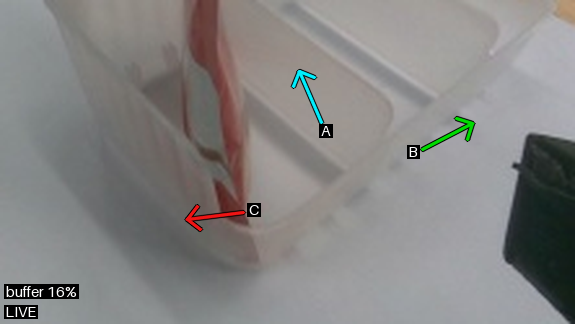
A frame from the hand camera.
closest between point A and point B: Point A.
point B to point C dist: 16.6 centimeters.
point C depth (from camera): 25.8 centimeters.
